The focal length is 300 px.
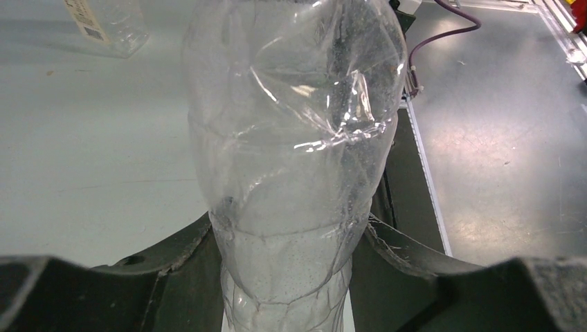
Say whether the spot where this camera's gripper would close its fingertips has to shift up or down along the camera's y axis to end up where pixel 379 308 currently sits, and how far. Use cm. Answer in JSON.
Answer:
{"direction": "down", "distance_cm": 2.3}

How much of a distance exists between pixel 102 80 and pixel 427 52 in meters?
0.572

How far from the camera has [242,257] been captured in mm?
83

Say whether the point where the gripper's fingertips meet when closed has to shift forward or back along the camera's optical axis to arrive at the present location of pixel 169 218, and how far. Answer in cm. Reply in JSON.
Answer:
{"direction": "forward", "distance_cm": 21.1}

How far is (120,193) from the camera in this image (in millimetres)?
368

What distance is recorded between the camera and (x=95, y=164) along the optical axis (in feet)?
1.256

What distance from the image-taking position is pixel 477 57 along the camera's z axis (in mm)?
582

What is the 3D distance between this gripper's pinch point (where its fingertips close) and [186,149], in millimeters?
303

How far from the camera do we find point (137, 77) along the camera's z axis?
463 mm

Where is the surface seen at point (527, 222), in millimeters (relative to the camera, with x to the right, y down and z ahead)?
(323, 78, 410)

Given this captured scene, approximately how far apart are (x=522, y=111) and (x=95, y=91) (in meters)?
0.705

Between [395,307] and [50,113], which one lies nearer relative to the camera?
[395,307]

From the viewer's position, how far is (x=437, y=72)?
545 mm

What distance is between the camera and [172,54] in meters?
0.495

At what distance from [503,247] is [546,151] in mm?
210

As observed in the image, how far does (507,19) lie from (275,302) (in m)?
0.838

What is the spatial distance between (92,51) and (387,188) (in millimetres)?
512

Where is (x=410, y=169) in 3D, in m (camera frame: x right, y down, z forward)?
(0.166, 0.003, 0.430)

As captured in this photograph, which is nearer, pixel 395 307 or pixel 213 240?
pixel 395 307

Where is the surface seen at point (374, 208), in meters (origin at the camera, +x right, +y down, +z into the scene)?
(0.105, 0.056, 0.395)

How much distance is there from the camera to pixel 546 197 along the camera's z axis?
1.422ft

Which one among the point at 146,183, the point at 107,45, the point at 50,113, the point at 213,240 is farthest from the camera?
the point at 107,45

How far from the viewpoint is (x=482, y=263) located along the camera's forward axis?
37.3 centimetres

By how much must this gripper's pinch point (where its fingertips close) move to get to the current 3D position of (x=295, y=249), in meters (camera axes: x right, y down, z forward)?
(0.002, 0.005, -0.069)

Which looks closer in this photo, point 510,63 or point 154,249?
point 154,249

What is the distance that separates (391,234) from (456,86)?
536 mm

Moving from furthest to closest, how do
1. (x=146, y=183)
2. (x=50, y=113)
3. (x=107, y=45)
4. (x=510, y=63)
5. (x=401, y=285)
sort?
(x=510, y=63)
(x=107, y=45)
(x=50, y=113)
(x=146, y=183)
(x=401, y=285)
